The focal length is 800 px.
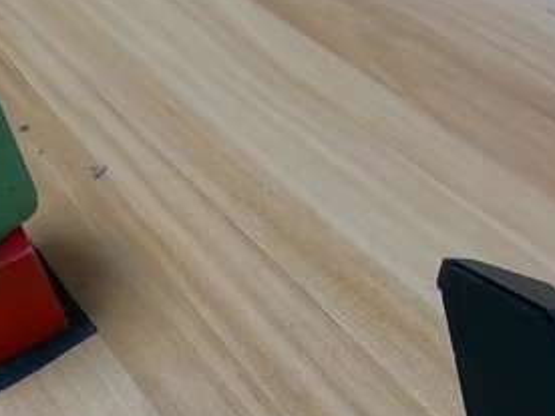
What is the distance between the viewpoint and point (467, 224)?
255 millimetres

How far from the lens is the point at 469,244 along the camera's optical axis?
24.9 cm

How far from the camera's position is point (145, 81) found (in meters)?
0.315

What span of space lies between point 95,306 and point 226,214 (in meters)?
0.053

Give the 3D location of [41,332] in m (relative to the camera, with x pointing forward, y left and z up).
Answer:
(0.231, 0.071, -0.037)

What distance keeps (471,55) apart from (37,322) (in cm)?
18.5

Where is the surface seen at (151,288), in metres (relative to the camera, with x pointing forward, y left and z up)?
(0.247, 0.040, -0.025)

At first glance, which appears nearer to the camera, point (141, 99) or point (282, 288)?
point (282, 288)

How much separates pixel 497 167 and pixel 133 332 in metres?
0.128

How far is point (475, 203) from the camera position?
0.260 meters

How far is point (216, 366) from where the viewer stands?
0.227 m

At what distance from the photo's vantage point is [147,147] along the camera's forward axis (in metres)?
0.289

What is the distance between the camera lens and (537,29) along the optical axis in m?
0.314

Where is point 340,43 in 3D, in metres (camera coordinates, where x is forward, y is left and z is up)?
(0.320, -0.023, 0.064)

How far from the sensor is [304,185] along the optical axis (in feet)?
0.889

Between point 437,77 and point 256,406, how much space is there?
5.74 inches

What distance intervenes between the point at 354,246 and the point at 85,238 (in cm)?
8.8

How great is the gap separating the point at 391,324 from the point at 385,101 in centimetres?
9.5

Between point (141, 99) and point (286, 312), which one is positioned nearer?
point (286, 312)

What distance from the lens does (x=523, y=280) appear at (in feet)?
0.391
